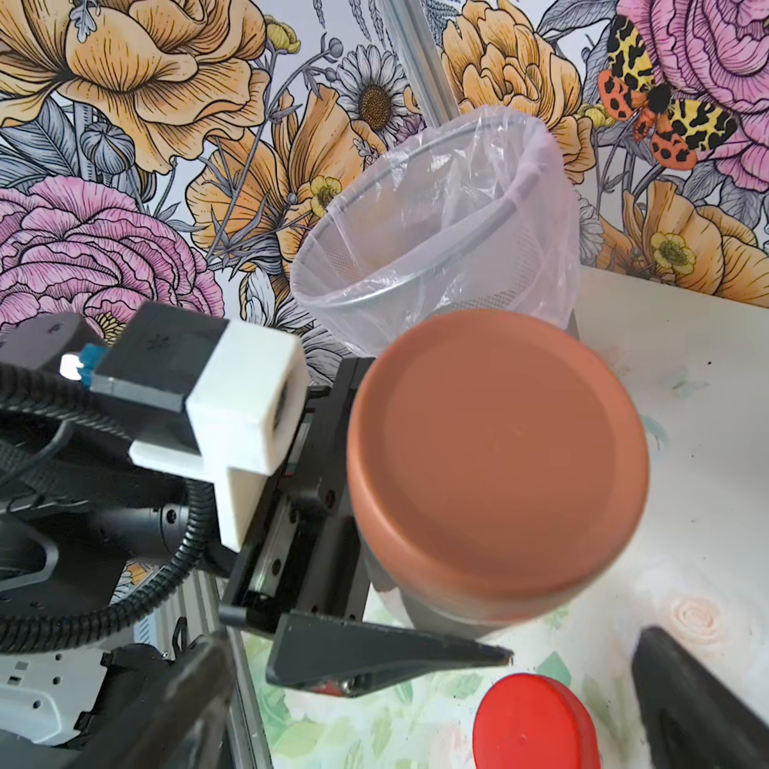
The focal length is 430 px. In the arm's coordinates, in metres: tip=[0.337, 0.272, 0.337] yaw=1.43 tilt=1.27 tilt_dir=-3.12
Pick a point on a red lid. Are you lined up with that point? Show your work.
Red lid: pixel (532, 722)
Going straight down, the gripper lands: below the image
Offset right in the image ≈ -0.037 m
Offset up in the image ≈ 0.020 m
Image right, in the arm's axes = (cos(yaw), sin(yaw)) = (cos(1.43), sin(1.43)) = (0.140, 0.990)
Image up, in the arm's axes = (-sin(yaw), cos(yaw)) = (-0.990, 0.140)
Move = offset right × image right + offset up × image up = -0.037 × (0.140, 0.990) + 0.020 × (-0.990, 0.140) = (-0.025, -0.034) m
Target = tip + move = (0.337, 0.272) + (-0.025, -0.034) = (0.312, 0.238) m
Distance to move = √((-0.025)² + (-0.034)²) = 0.042 m
Lined up (within 0.02 m)? 0.042 ≥ 0.02, so no
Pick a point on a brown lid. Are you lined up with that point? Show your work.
Brown lid: pixel (498, 455)
Going straight down, the gripper lands: below the image
Offset right in the image ≈ 0.023 m
Offset up in the image ≈ 0.032 m
Image right, in the arm's axes = (cos(yaw), sin(yaw)) = (cos(1.43), sin(1.43)) = (0.140, 0.990)
Image up, in the arm's axes = (-sin(yaw), cos(yaw)) = (-0.990, 0.140)
Move = offset right × image right + offset up × image up = 0.023 × (0.140, 0.990) + 0.032 × (-0.990, 0.140) = (-0.028, 0.027) m
Target = tip + move = (0.337, 0.272) + (-0.028, 0.027) = (0.309, 0.299) m
Distance to move = √((-0.028)² + 0.027²) = 0.039 m
Lined up (within 0.02 m)? 0.039 ≥ 0.02, so no
